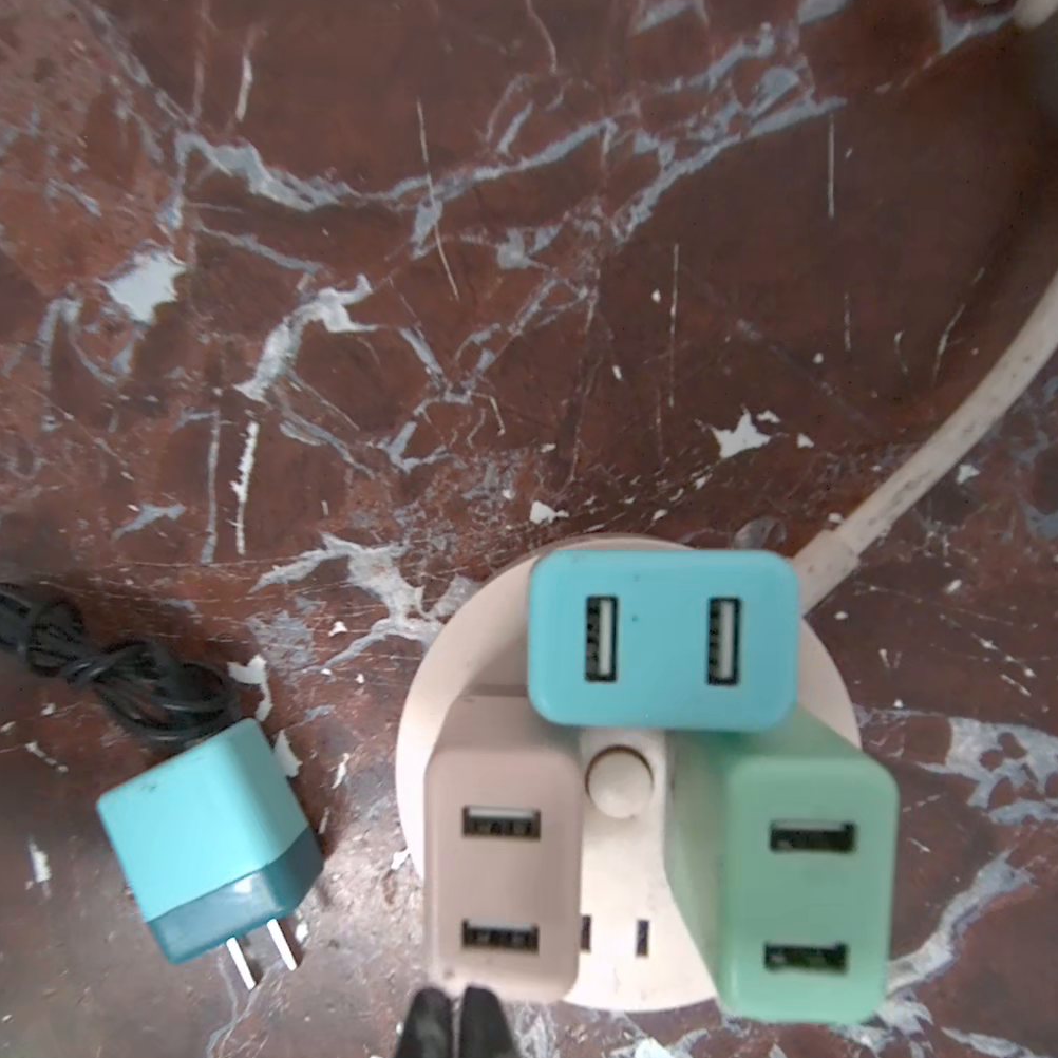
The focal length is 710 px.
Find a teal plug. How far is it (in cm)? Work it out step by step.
Location: (208, 831)
Opposite edges: (170, 759), (256, 929)
Span in the image = sqrt((256 - 170)^2 + (929 - 759)^2) = 191 px
Actual span ≈ 4.4 cm
Distance = focal length * actual span / span in the image = 710 * 4.4 / 191 = 16.4 cm
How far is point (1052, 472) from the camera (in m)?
0.166
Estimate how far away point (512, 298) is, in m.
0.177
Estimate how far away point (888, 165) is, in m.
0.163
